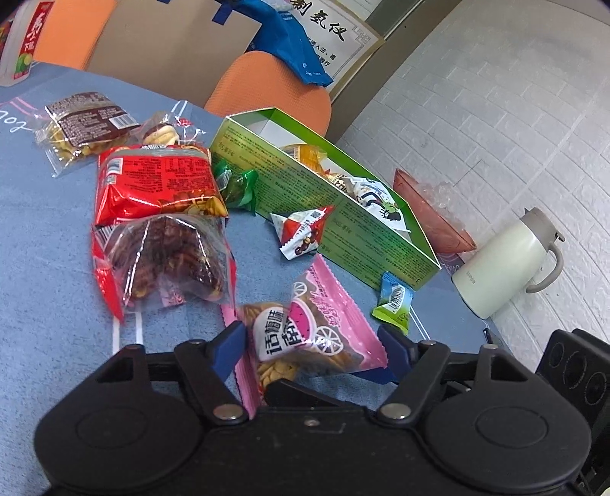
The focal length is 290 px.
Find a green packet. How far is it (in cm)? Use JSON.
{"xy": [392, 309], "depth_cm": 27.1}
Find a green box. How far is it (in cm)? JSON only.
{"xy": [357, 242], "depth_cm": 28.2}
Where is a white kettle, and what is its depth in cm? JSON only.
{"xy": [513, 255], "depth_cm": 45.0}
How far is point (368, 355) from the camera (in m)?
0.133
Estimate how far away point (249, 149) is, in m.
0.240
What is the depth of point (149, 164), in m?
0.170
